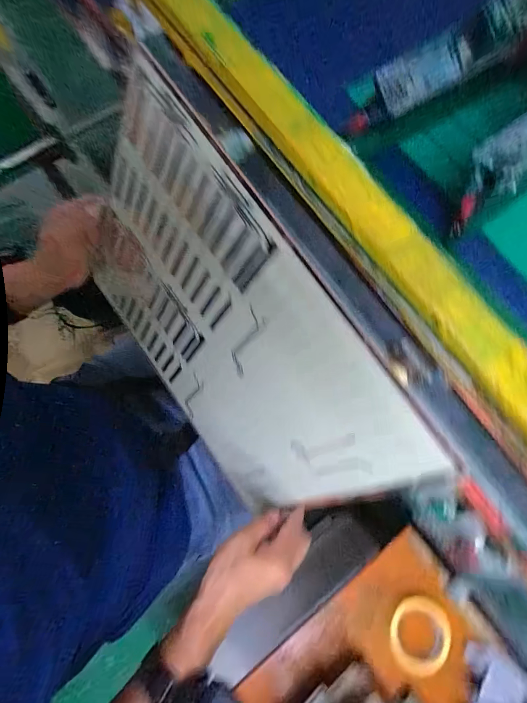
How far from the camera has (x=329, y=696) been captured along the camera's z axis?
0.493 meters

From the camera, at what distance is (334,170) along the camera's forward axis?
0.937 feet

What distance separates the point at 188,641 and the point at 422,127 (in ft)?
1.888

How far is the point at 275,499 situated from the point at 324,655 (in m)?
0.354

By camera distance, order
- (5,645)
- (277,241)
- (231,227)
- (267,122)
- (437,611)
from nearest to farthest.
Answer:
1. (277,241)
2. (231,227)
3. (267,122)
4. (5,645)
5. (437,611)

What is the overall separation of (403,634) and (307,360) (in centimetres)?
56.0

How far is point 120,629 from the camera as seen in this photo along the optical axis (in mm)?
426

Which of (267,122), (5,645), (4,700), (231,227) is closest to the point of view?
(231,227)

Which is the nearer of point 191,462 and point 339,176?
point 339,176

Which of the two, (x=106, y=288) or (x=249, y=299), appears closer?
(x=249, y=299)

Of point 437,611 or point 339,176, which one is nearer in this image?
point 339,176

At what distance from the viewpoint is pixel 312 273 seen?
25.1 cm

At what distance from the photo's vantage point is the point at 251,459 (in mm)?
420

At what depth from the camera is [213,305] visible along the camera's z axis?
1.156 ft

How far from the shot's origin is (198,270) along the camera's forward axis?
0.346m

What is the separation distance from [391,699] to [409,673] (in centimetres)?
4.6

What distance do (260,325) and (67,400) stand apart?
415 mm

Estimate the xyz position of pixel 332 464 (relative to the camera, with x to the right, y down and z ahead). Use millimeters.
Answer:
(67, 111, 325)

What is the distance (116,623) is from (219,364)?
1.199 feet

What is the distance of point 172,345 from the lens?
43.7 centimetres

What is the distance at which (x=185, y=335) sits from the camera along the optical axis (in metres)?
0.410

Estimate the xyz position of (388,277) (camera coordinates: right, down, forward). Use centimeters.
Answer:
(11.1, -6.6, 29.5)

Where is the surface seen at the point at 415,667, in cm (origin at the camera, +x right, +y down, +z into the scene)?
(24.7, 51.2, 53.8)
